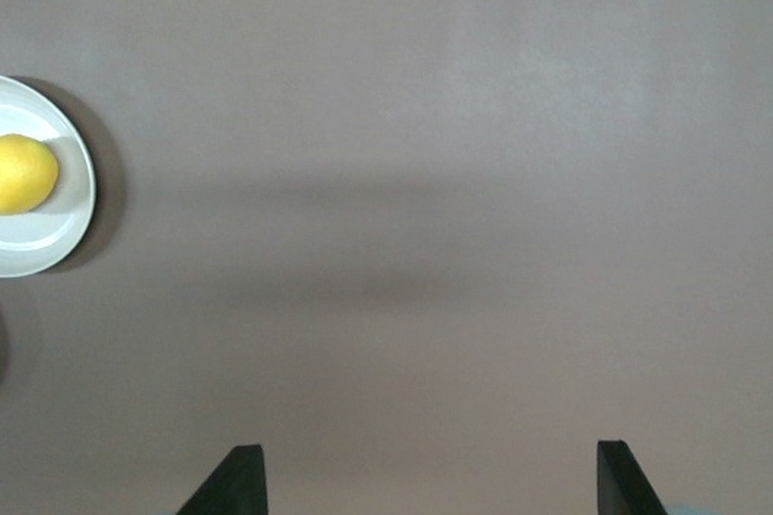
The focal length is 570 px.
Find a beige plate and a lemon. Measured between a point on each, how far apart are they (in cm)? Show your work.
Beige plate: at (61, 232), depth ≈ 57.5 cm
Lemon: at (26, 175), depth ≈ 52.3 cm
Difference in the image plane ≈ 5.2 cm
Depth difference = 57.5 − 52.3 = 5.2 cm
Straight-line distance = √(difference in the image plane² + depth difference²) = √(5.2² + 5.2²) = 7.4 cm
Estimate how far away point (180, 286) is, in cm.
59.6
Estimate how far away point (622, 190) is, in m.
0.575
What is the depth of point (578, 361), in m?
0.610
